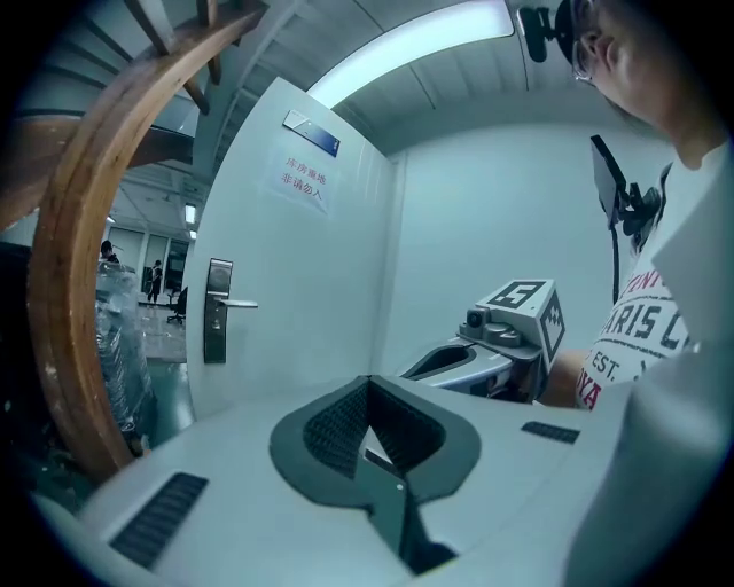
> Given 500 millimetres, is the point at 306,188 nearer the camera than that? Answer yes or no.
no
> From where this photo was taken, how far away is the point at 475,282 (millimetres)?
about 759 millimetres
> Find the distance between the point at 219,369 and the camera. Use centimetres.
about 45.7 centimetres
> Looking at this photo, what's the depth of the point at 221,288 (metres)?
about 0.458 metres
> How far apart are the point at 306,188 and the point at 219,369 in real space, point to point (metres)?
about 0.771 metres
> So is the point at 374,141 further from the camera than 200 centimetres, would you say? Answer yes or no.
no
